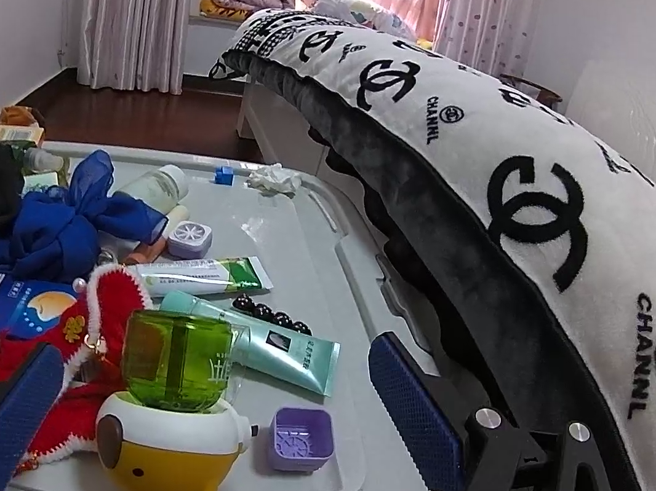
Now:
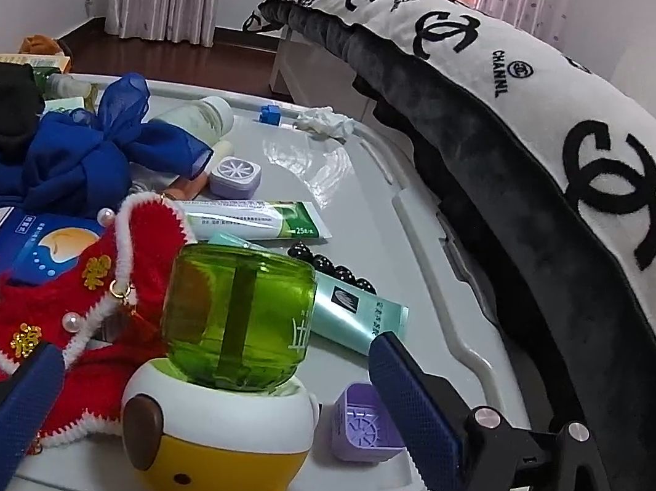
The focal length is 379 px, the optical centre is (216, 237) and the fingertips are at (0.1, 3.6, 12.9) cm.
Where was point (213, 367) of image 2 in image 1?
[160, 395]
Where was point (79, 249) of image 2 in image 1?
[60, 309]
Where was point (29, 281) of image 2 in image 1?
[22, 336]
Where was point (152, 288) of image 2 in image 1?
[117, 339]
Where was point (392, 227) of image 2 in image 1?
[332, 272]
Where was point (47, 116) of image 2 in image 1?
[27, 195]
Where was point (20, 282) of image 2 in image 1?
[15, 337]
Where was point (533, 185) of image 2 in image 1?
[459, 223]
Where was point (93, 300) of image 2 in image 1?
[73, 350]
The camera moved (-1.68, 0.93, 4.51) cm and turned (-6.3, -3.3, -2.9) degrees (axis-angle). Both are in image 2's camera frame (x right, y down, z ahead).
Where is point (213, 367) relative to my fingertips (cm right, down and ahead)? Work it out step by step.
Same point in image 1: (160, 395)
Lens distortion: too large to triangulate
Depth: about 9.8 cm
Right of the camera = (x - centre x) * depth / focal length = (213 - 216) * 9.8 / 379 = -0.1 cm
Down from the camera = (y - centre y) * depth / focal length = (367 - 237) * 9.8 / 379 = 3.4 cm
From the fingertips = (right, down, depth) - fingertips = (-0.1, 3.4, 9.8) - (0.1, 3.6, 12.9) = (-0.2, -0.2, -3.1) cm
Would closing now pinch that exact spot? maybe
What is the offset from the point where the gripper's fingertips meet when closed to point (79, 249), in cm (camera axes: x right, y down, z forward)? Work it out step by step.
Same point in image 1: (60, 309)
Lens distortion: small
With the camera's turn undone = (60, 309) rotated by (6.3, 3.3, 2.9) degrees = (85, 258)
Shift in y = 258 - 249 = 9 px, too small to triangulate
Depth: about 17.1 cm
Right of the camera: about -6.5 cm
Down from the camera: about 0.5 cm
From the fingertips = (right, down, depth) - fingertips = (-6.5, 0.5, 17.1) - (0.1, 3.6, 12.9) = (-6.6, -3.1, 4.2) cm
Would closing now pinch that exact spot? no
